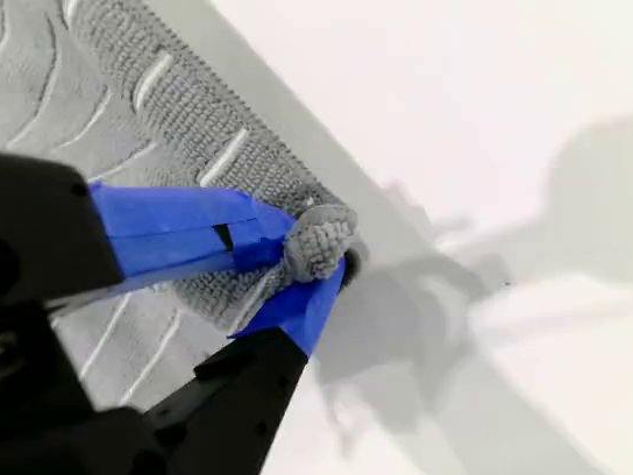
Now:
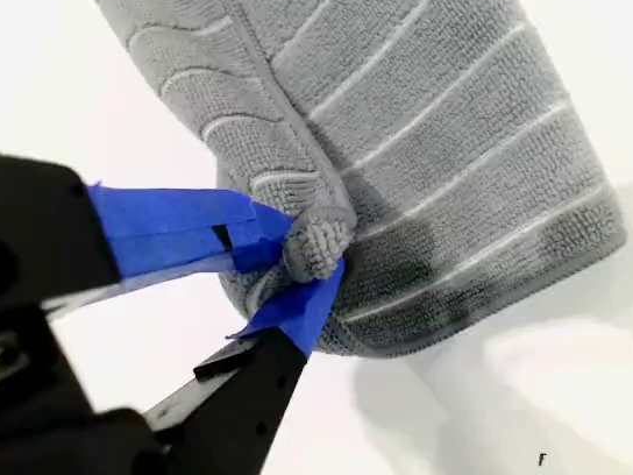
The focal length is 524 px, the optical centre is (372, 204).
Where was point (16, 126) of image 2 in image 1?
out of view
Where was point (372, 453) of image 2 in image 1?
out of view
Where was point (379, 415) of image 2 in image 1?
out of view
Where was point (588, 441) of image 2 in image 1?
out of view
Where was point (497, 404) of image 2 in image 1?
out of view
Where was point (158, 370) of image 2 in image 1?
out of view
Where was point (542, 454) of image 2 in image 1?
out of view
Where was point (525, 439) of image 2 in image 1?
out of view
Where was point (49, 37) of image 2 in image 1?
out of view
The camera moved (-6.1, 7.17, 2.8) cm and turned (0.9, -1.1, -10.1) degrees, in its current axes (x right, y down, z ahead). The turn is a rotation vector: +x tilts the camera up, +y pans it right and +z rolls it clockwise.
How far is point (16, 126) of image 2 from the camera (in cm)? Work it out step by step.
Match in image 1: out of view, so can't triangulate
Depth: about 28.7 cm
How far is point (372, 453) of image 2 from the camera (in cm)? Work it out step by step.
Match in image 1: out of view, so can't triangulate
Depth: about 19.4 cm
